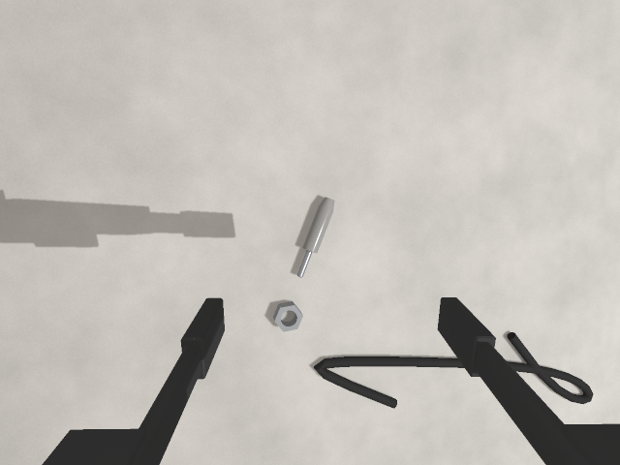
Query: Should the end effector go left or right so it's aligned with the nut?
Result: left
Query: does the plug fall within 0.08m of gripper tips
Result: No
Query: Required end-effector translation to pixel 91,20? Answer in m.
Result: left by 0.123; up by 0.121; forward by 0.100
Query: How far is the nut beyond where the jaws currently end, along the gripper axis? Answer in m.
Result: 0.092
Query: Which way should I jog the tool to line it up with pixel 485,263, left or right?
Result: right
Query: Along the approach direction, how far is pixel 485,263 past the fingertips? Answer in m.
Result: 0.130
Query: Which way must you shift to be aligned with pixel 449,445: left or right?
Result: right
Query: Please tell me how far I should go up or down in the tool frame to center on the nut. Answer in m.
Result: down by 0.055
